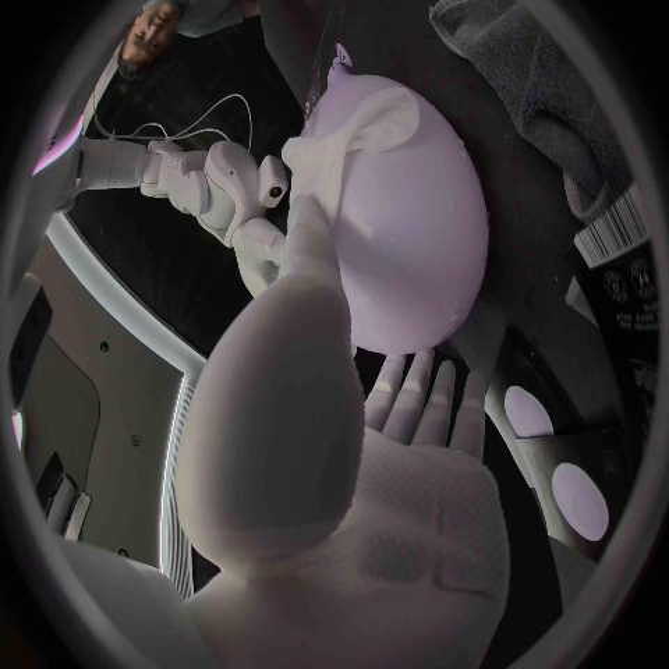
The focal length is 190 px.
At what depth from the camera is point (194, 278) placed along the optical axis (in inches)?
38.33

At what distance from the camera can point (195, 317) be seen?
1167 millimetres

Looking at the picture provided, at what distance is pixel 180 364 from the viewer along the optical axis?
1.187m

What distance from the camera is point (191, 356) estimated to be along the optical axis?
1287mm

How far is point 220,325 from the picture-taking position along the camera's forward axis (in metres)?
1.268

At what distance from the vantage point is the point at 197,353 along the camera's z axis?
133.7cm

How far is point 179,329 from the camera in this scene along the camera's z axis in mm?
1201

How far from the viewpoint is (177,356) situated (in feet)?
3.860
